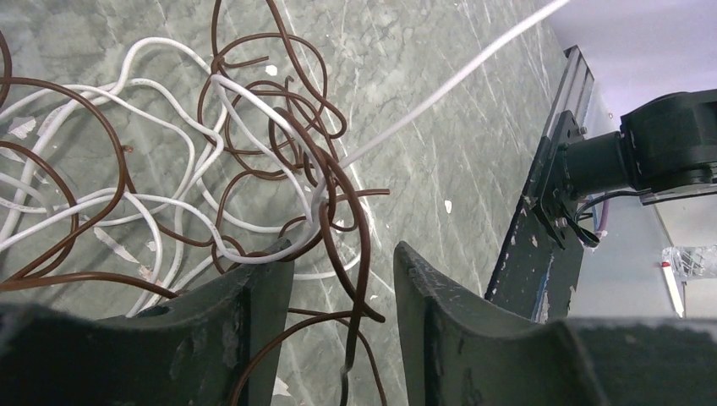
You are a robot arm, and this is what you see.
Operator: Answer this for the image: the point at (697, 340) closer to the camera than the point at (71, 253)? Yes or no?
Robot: Yes.
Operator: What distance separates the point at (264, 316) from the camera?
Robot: 10.2cm.
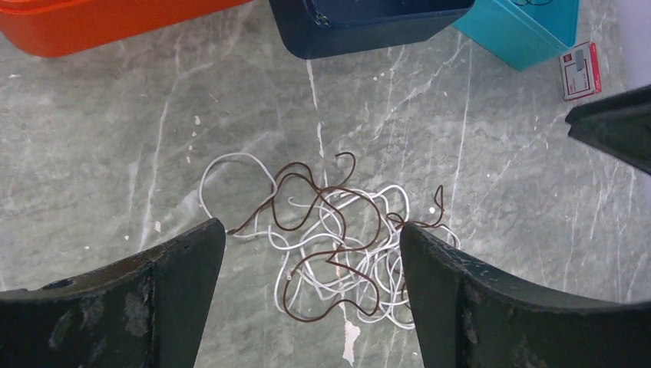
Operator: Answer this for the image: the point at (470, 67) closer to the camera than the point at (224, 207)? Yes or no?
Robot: No.
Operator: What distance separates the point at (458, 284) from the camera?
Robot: 8.3cm.
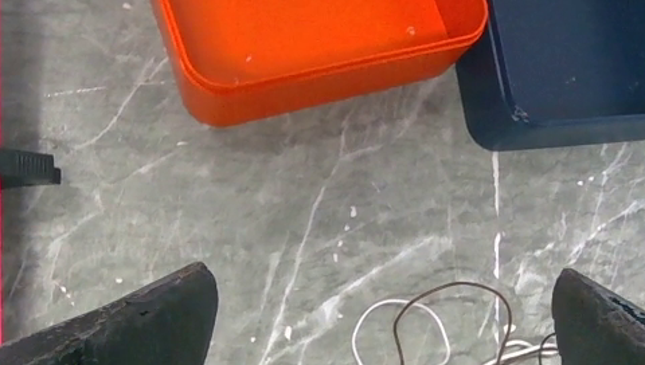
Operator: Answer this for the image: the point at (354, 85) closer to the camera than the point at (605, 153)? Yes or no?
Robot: Yes.
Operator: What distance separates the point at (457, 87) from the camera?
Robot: 39.9cm.
